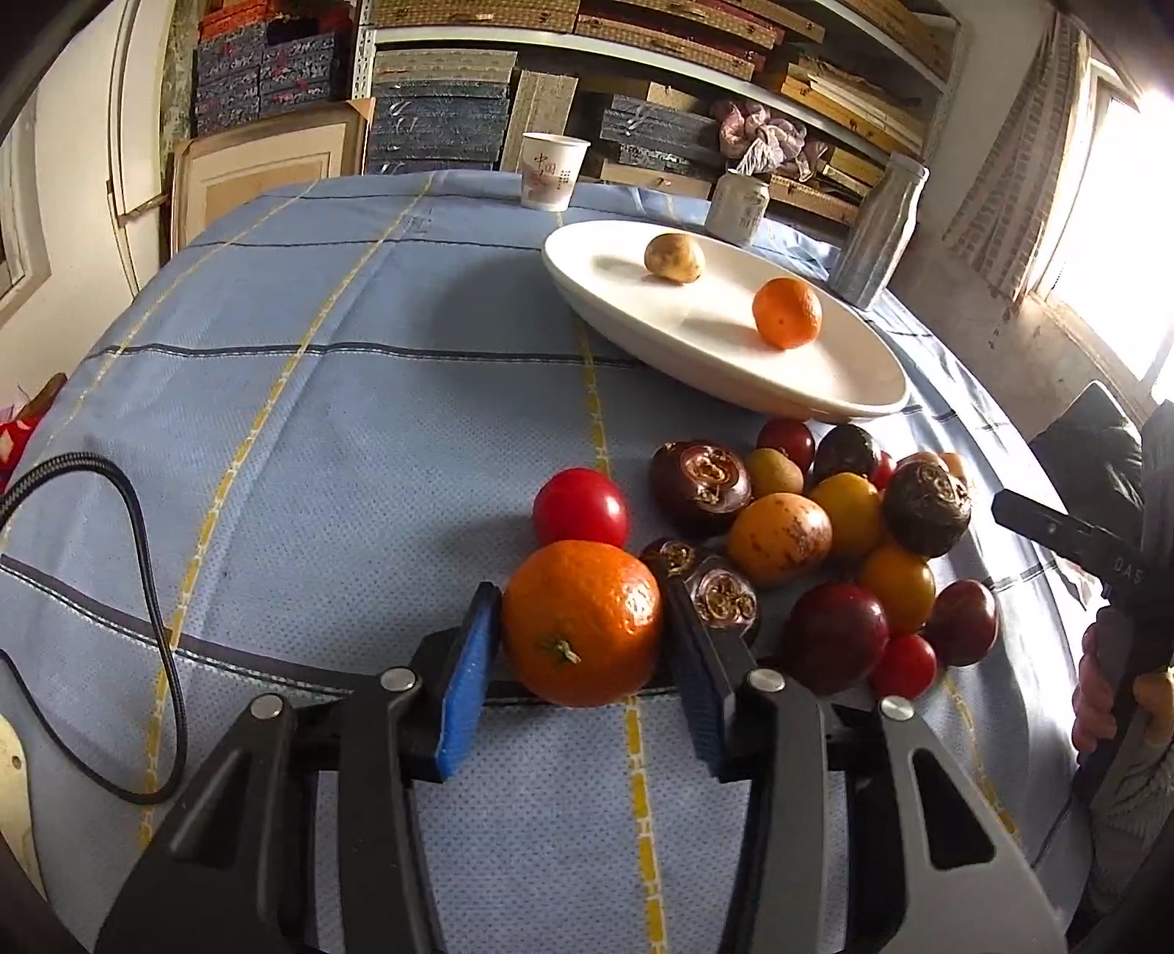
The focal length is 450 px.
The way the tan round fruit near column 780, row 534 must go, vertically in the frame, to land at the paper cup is up.
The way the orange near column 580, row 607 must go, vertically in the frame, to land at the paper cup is up.
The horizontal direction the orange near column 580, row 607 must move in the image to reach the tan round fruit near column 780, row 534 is right.
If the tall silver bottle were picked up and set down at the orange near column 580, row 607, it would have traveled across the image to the left.
